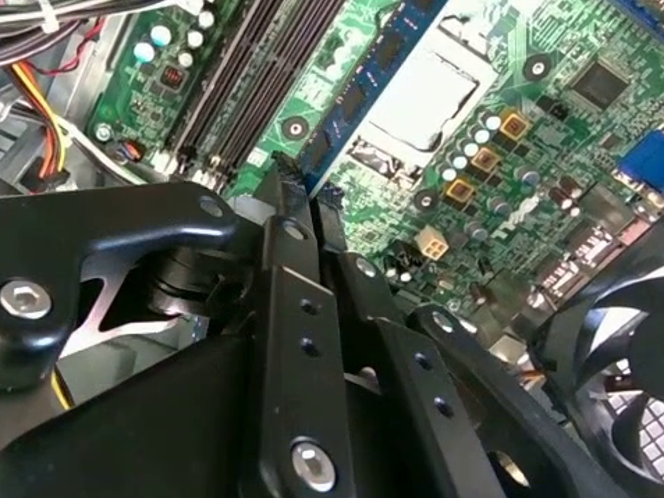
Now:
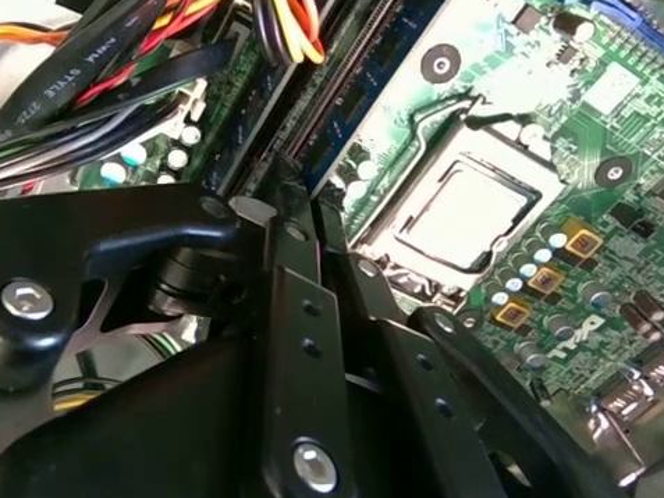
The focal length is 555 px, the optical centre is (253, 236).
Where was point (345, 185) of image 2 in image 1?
[324, 70]
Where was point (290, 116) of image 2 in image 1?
[281, 10]
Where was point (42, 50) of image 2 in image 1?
out of view
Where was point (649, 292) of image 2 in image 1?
[572, 178]
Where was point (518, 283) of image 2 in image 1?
[463, 161]
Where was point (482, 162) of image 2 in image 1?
[433, 53]
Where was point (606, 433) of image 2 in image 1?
[541, 306]
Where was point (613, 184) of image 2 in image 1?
[537, 78]
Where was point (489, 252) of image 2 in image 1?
[439, 133]
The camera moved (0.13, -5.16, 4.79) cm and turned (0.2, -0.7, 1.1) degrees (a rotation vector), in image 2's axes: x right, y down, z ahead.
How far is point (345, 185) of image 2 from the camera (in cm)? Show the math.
Match in image 1: (324, 70)
Lens distortion: small
With the camera's turn undone = (324, 70) rotated by (-0.2, 0.7, -1.1) degrees = (328, 70)
Shift in y = 70 - 185 = -115 px
Pixels from centre = 70 - 236 = -166 px
Depth = (focal length * move down - pixels from centre * move ahead) / shift = (555 * (-5.16) - (-166) * 4.79) / (-115) = (-2863.8 - (-795.14)) / (-115) = -2068.66 / (-115) = 18.0 cm
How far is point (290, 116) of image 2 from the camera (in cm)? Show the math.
Match in image 1: (281, 10)
Lens distortion: small
With the camera's turn undone = (281, 10) rotated by (-0.2, 0.7, -1.1) degrees = (283, 12)
Shift in y = 12 - 116 = -104 px
Pixels from centre = 12 - 236 = -224 px
Depth = (focal length * move down - pixels from centre * move ahead) / shift = (555 * (-5.16) - (-224) * 4.79) / (-104) = (-2863.8 - (-1072.96)) / (-104) = -1790.84 / (-104) = 17.2 cm
